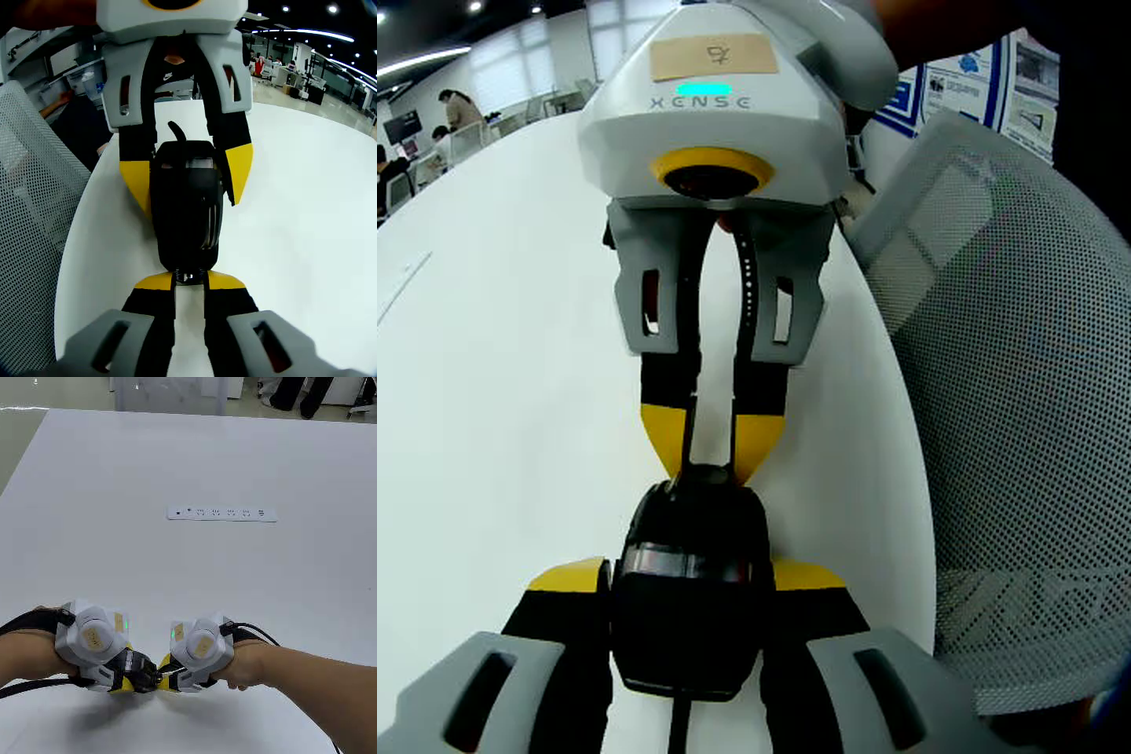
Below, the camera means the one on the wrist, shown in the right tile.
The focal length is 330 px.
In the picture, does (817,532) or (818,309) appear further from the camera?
(817,532)

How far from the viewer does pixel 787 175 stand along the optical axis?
6.9 centimetres

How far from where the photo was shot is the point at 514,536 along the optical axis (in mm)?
137

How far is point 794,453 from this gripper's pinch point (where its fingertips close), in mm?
92

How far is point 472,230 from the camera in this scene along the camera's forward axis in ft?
1.135

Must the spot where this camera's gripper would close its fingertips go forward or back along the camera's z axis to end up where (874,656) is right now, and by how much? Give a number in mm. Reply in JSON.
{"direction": "back", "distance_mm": 64}

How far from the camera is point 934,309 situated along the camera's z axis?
0.854 ft

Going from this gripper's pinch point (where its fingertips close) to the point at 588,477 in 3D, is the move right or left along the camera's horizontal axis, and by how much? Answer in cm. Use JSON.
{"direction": "left", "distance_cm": 7.9}

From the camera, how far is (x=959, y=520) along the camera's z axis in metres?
0.184

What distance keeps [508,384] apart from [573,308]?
8.4 centimetres

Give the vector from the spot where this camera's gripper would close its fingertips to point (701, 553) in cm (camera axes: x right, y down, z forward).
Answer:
(0.2, -1.9, -3.1)

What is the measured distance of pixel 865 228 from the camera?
34.9 centimetres

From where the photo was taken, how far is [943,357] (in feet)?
0.793

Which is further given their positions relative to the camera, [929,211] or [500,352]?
[929,211]

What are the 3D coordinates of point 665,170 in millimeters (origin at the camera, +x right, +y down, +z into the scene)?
(-18, -47, 63)

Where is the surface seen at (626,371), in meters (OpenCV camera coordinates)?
(-0.084, -0.004, 0.212)

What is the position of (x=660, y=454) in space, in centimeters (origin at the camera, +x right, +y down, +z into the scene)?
(-4.4, 3.7, 15.0)

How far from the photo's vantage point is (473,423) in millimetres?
173

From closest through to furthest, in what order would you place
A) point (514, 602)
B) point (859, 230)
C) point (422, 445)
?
point (514, 602), point (422, 445), point (859, 230)

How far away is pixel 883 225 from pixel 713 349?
261mm

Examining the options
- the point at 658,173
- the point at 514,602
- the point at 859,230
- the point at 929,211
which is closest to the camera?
the point at 658,173

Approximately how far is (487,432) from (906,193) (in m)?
0.449

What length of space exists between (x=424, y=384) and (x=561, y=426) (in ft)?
0.547

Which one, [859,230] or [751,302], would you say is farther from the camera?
[859,230]

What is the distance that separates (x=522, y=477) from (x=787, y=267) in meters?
0.187

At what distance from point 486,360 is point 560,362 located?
76 mm

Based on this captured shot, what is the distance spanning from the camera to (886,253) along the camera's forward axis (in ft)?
1.092
